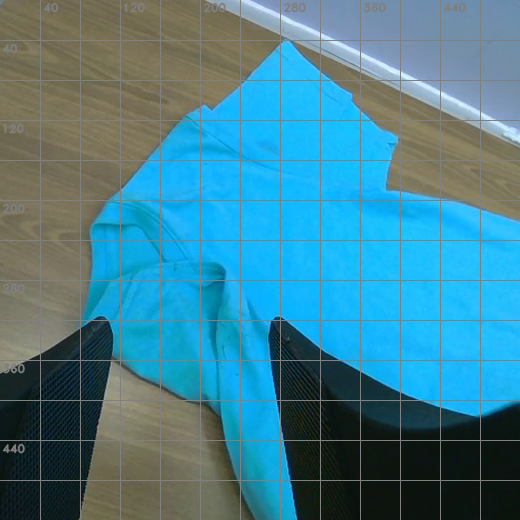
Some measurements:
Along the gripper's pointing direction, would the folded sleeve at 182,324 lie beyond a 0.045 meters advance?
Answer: yep
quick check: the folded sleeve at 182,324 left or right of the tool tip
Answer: left
